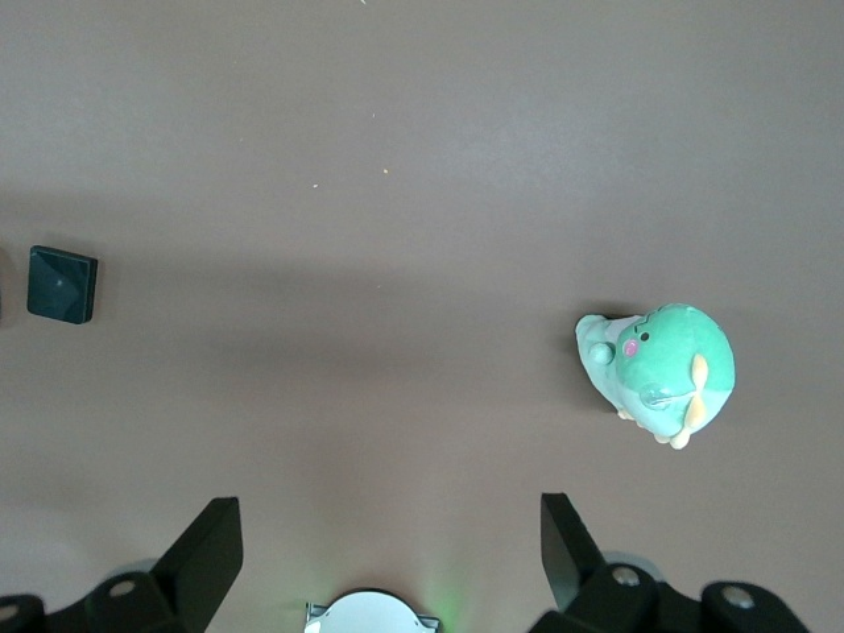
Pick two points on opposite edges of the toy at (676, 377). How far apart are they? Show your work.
Physical span: about 13.3 cm
Edges: (618, 319), (714, 415)
Span in the image = sqrt((714 - 618)^2 + (415 - 319)^2) = 136 px
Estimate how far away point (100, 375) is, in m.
0.655
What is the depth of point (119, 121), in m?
0.584
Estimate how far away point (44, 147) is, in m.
0.593
